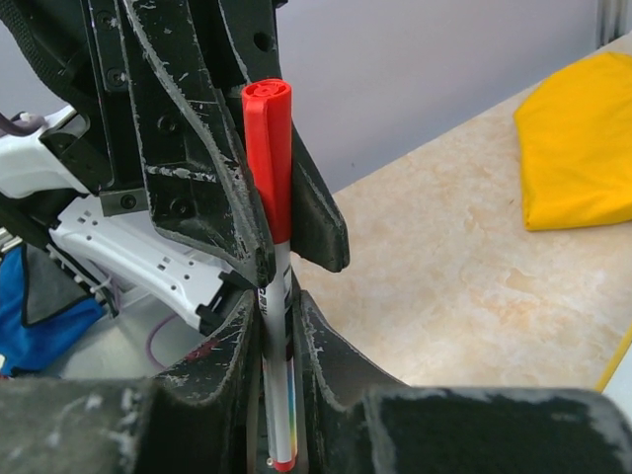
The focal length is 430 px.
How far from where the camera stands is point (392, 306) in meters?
0.557

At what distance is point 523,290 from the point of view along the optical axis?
0.506 meters

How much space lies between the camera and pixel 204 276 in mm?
466

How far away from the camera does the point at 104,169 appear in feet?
0.887

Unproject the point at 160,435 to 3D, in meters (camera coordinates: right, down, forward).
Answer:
(-0.014, 0.018, 0.038)

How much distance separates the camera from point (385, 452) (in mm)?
34

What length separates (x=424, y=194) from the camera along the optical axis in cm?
67.8

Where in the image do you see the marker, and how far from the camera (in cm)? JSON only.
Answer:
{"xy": [276, 282], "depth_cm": 12.4}

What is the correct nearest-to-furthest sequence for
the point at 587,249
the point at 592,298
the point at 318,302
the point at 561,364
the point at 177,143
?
the point at 177,143 → the point at 561,364 → the point at 592,298 → the point at 587,249 → the point at 318,302

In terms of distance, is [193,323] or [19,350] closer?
[193,323]

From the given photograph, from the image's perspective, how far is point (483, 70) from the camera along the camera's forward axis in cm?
77.5

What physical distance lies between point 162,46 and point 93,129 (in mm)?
152

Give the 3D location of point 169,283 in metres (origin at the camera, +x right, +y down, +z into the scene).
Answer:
(-0.160, 0.051, 0.456)

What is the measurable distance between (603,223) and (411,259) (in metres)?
0.226

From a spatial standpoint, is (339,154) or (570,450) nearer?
(570,450)

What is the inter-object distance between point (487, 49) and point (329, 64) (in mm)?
289

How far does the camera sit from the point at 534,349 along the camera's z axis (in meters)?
0.457

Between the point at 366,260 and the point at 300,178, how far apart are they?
521 millimetres
